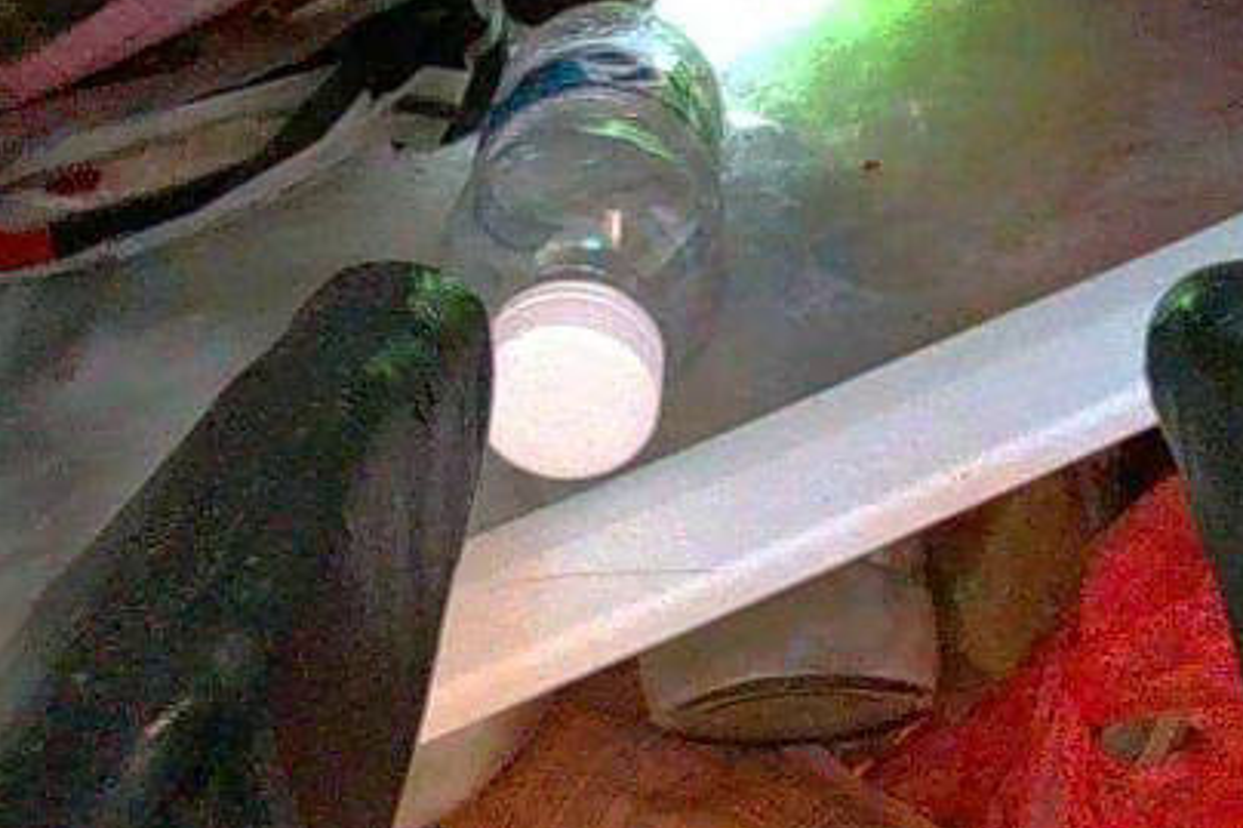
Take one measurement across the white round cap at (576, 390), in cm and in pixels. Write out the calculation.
Actual size ≈ 3.2 cm
Edges: (574, 479), (580, 282)
Size in pixels = sqrt((580 - 574)^2 + (479 - 282)^2) = 197 px
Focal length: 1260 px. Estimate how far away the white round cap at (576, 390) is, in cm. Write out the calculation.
Distance = focal length * actual size / size in pixels = 1260 * 3.2 / 197 = 20.5 cm
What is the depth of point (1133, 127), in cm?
28.8
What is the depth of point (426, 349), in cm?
8.7
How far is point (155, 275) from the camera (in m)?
0.356
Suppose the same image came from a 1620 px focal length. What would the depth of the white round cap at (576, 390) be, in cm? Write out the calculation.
Distance = focal length * actual size / size in pixels = 1620 * 3.2 / 197 = 26.3 cm
